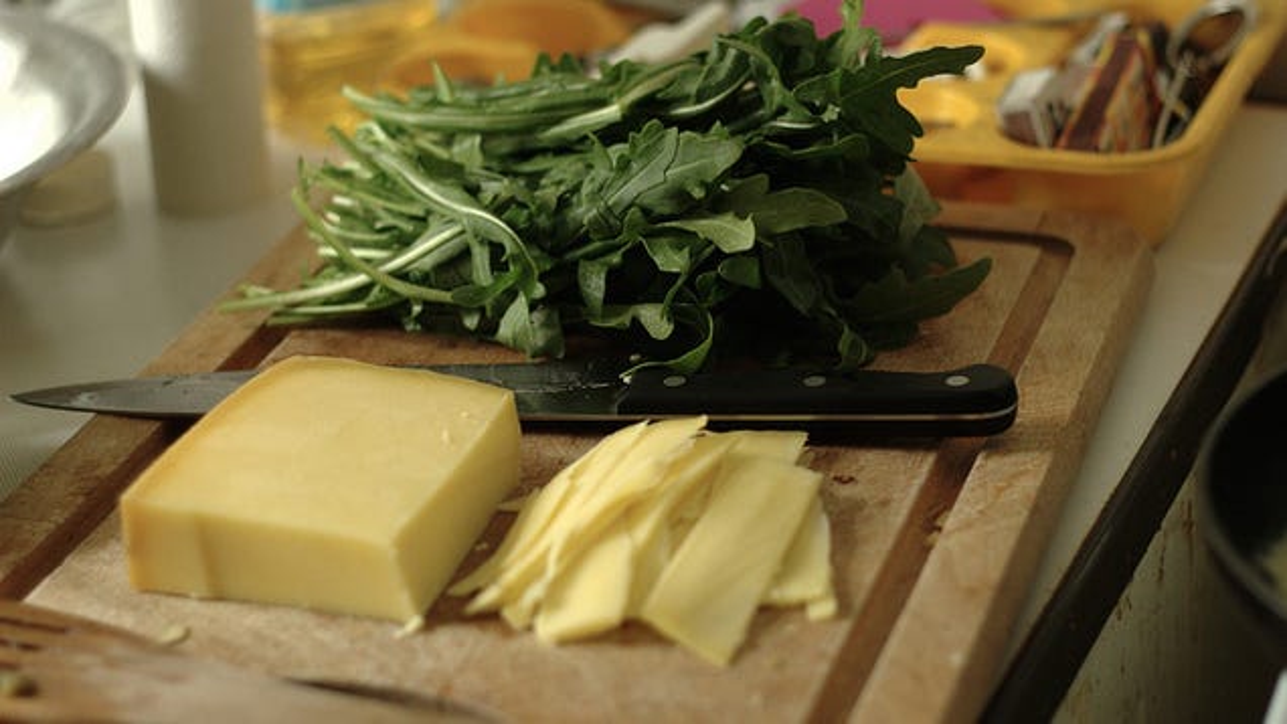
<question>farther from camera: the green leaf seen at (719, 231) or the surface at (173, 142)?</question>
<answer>The surface at (173, 142)</answer>
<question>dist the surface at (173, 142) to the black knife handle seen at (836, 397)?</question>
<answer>325 millimetres</answer>
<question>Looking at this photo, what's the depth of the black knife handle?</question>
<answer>831 millimetres</answer>
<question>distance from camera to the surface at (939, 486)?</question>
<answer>824 millimetres</answer>
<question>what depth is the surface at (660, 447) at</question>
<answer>799 millimetres</answer>
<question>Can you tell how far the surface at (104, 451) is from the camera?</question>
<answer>855 millimetres</answer>
